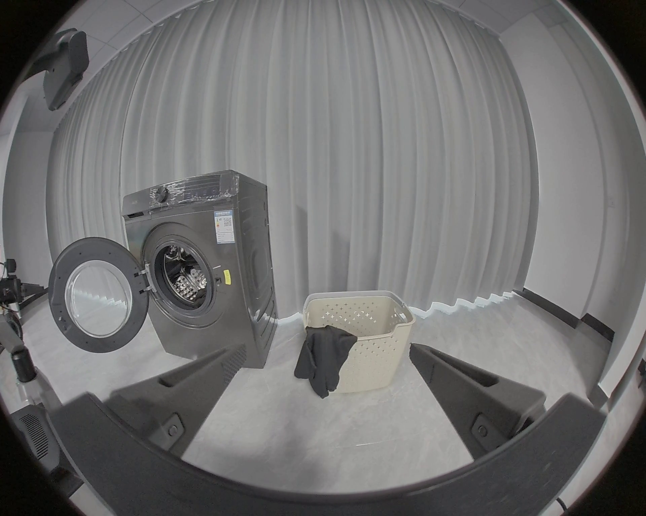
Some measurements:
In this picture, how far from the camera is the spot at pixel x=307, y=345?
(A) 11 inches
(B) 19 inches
(B) 19 inches
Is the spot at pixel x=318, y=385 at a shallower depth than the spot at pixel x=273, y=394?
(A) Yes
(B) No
(A) Yes
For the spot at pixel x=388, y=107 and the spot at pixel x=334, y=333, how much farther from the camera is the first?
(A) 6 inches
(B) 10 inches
(B) 10 inches
